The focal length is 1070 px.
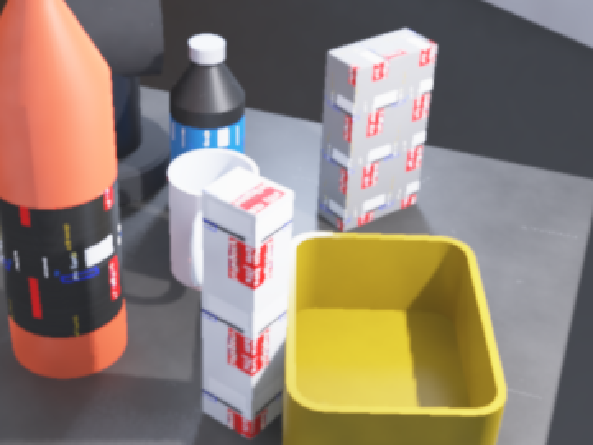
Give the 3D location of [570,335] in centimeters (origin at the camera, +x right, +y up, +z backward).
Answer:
(60.8, -25.1, -235.4)

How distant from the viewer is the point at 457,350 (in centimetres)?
85.3

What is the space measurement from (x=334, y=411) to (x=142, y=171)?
0.393m

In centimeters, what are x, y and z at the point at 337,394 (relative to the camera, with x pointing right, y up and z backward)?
(3.1, -13.1, -80.5)

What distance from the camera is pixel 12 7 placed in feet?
2.222

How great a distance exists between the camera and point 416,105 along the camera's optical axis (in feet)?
3.169

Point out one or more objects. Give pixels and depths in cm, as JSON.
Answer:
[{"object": "box", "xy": [373, 127], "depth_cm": 94.4}, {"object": "bottle", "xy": [53, 178], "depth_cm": 71.2}, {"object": "bin", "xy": [388, 353], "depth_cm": 84.6}]

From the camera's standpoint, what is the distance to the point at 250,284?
0.689 m

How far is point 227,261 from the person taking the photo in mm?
693

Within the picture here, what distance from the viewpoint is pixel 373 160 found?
3.167ft

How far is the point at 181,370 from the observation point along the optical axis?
82.4cm

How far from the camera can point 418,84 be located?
953 millimetres

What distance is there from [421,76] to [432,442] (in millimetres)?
370
